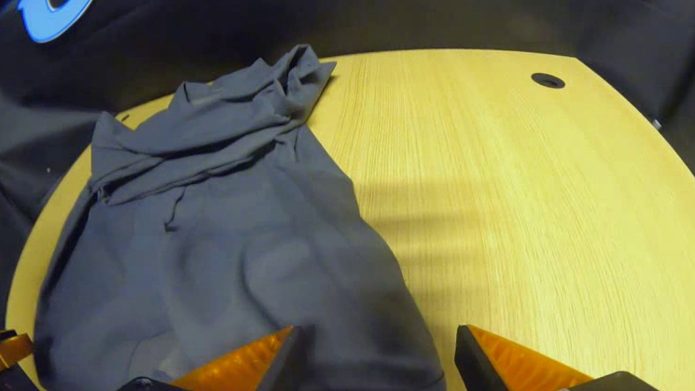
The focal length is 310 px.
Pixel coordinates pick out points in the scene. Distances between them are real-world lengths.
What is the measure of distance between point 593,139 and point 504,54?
27.8 cm

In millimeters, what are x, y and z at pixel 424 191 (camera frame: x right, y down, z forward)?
(67, -4, 254)

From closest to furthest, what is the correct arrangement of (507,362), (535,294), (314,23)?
(507,362) → (535,294) → (314,23)

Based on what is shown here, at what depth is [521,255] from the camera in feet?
0.630

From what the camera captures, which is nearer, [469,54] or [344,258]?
[344,258]

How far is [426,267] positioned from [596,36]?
0.600m

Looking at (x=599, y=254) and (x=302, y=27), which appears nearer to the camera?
(x=599, y=254)

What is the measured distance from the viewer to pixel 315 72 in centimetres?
37.4

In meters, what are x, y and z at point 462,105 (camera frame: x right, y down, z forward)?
(0.140, -0.128, 0.340)

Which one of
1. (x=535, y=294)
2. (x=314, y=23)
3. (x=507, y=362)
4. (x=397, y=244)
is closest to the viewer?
(x=507, y=362)

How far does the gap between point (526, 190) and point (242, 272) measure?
0.821 ft

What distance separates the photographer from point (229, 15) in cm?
39.5

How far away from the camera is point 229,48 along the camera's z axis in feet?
1.544

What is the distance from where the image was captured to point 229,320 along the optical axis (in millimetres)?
179

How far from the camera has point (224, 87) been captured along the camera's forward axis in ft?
1.613

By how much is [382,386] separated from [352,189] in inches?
7.15

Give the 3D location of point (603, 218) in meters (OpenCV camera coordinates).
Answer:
(0.225, 0.021, 0.194)

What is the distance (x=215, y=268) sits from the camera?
217mm

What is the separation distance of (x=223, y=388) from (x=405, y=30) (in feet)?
1.819

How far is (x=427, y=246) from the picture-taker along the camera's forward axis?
21.5cm

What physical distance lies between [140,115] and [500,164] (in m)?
0.726

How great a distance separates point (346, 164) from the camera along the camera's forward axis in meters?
0.298
